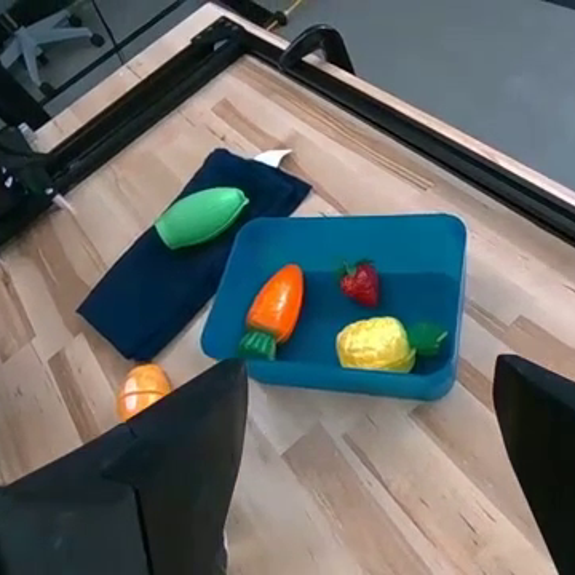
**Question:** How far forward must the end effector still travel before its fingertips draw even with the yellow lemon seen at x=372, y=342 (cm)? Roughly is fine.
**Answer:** Approx. 23 centimetres.

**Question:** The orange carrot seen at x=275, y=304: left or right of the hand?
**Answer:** Left, judging by the image.

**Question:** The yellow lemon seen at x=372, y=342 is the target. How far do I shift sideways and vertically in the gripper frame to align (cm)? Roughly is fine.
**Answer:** The in-plane displacement from the gripper axis to the yellow lemon seen at x=372, y=342 amounts to 2 centimetres right and 11 centimetres down.

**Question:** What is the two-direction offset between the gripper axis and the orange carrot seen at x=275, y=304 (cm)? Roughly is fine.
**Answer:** The in-plane displacement from the gripper axis to the orange carrot seen at x=275, y=304 amounts to 5 centimetres left and 10 centimetres down.

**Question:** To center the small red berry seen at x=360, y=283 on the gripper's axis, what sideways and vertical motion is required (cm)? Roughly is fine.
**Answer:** It's 1 centimetre to the right and 9 centimetres down.

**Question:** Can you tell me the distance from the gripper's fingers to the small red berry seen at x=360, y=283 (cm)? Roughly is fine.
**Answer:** 31 centimetres, roughly.

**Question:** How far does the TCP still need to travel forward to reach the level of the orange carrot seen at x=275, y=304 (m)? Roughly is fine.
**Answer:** 0.29 metres.

